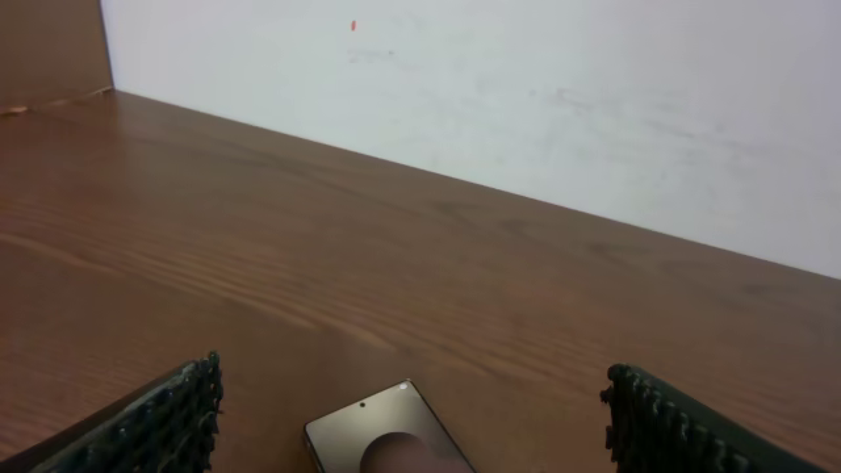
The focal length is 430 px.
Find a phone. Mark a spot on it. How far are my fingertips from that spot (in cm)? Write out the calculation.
Where the fingertips would meet: pixel (419, 388), depth ~ 9.5 cm
Phone: pixel (384, 435), depth ~ 25.2 cm
Ahead = object depth - fingertip depth = 25.2 - 9.5 = 15.7 cm
Right of the fingertips ~ -2.2 cm
Down from the fingertips ~ 8.3 cm
Distance = sqrt(ahead**2 + right**2 + down**2) = sqrt(15.7**2 + (-2.2)**2 + 8.3**2) = 17.9 cm
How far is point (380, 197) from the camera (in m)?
0.52
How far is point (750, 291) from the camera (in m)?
0.53
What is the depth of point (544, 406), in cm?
30.8
